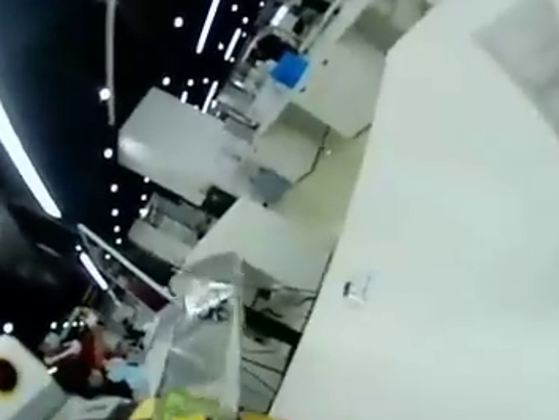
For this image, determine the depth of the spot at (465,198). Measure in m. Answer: 0.35 m
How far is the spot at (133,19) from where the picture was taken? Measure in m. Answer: 3.18 m
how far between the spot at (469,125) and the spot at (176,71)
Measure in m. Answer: 5.52 m
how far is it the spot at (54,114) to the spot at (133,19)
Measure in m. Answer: 1.47 m
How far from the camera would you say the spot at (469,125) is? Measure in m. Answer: 0.40 m
